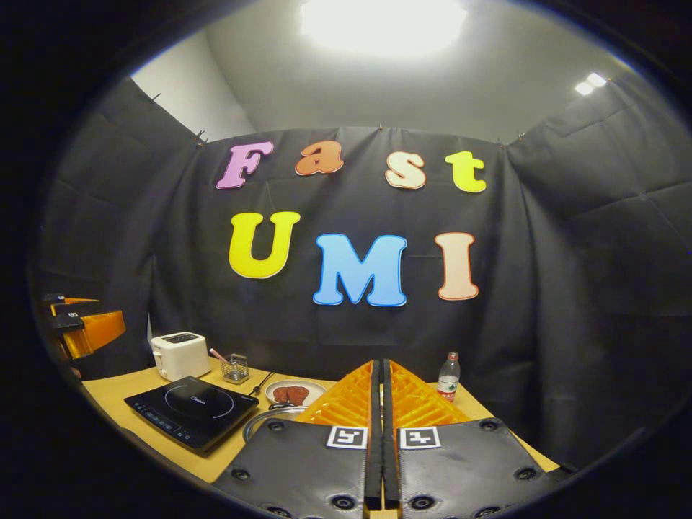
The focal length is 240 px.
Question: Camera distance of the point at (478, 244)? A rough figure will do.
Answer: Somewhere near 85 cm.

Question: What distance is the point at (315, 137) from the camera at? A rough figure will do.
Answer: Roughly 107 cm.

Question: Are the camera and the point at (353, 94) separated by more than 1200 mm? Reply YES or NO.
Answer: YES

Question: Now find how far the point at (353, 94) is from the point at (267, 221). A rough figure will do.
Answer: approx 202 cm

